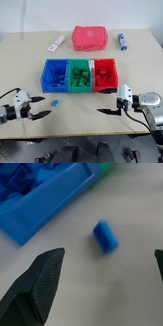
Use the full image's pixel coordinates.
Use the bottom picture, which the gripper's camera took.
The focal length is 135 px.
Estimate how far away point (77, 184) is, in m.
0.146
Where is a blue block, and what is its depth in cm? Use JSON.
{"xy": [106, 237], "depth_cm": 14.0}
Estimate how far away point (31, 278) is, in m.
0.060
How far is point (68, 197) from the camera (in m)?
0.142
